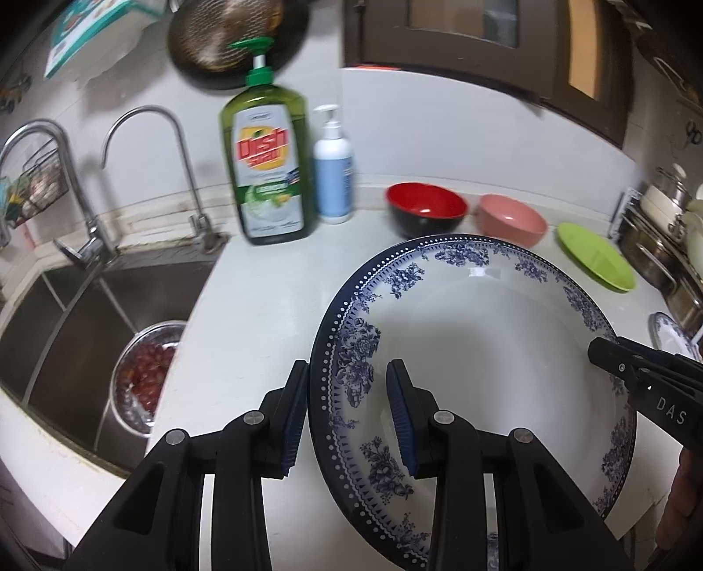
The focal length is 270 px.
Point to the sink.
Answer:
[66,316]

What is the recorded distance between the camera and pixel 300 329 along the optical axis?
26.7 centimetres

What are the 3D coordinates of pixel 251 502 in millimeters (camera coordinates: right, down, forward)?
(-23, 47, 46)

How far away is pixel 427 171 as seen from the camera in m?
0.419

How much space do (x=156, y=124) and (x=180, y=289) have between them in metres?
0.314

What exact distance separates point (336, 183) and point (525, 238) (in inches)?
11.59

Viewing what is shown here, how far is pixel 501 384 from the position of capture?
130mm

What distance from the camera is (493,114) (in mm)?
331

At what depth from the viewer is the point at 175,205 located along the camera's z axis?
42.5cm

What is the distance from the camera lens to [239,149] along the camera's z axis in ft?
0.882

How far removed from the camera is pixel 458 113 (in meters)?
0.339

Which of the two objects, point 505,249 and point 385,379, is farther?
point 505,249

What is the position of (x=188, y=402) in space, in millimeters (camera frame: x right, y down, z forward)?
(-147, 95, 203)

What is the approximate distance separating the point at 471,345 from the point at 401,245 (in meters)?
0.076

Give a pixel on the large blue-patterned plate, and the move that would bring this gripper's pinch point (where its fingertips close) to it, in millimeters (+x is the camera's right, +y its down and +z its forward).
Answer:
(483,347), offset (79, -6, 12)

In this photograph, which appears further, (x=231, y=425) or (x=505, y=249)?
(x=505, y=249)

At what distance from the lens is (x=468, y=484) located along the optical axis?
1.97 inches

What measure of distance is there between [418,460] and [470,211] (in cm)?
49.1

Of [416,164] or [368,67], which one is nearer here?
[368,67]
